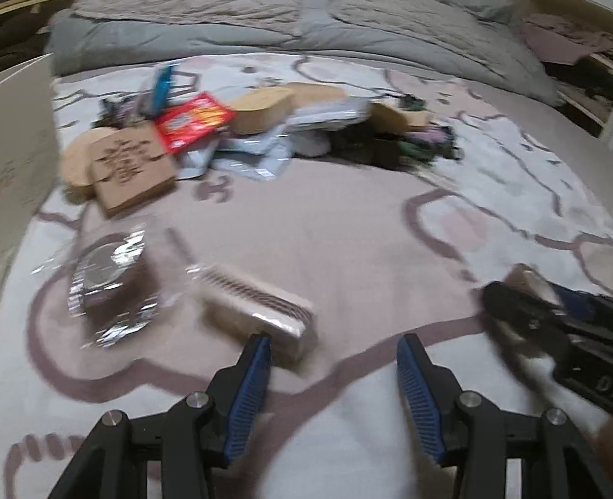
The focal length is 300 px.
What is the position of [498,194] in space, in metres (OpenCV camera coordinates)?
(0.192, -0.058, 0.258)

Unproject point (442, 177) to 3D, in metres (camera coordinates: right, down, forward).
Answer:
(0.129, -0.071, 0.265)

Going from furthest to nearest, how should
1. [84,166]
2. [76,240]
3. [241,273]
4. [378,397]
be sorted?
[84,166] > [76,240] > [241,273] > [378,397]

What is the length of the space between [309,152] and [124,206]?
16.0 cm

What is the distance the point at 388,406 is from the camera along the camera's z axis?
111 millimetres

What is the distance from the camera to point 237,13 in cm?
62.5

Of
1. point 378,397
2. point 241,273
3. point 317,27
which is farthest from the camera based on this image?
point 317,27

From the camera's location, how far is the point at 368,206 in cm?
21.3

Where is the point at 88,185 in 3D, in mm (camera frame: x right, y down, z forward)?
(-179, -54, 197)

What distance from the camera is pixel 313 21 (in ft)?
2.285

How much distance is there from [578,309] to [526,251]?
8.6 centimetres

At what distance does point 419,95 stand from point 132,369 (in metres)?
0.594

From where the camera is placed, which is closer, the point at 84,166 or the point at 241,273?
the point at 241,273

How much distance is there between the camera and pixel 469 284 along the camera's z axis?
0.546 feet

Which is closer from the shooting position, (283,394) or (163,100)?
(283,394)

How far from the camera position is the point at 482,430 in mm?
57

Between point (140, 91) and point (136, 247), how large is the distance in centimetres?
38.4

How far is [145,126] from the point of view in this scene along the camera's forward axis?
0.716ft

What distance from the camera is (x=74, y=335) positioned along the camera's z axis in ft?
0.389

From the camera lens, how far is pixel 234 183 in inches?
8.65

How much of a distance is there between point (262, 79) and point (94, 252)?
1.267 feet

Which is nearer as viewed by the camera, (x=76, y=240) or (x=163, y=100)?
(x=76, y=240)

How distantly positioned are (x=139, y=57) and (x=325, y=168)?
2.321 feet
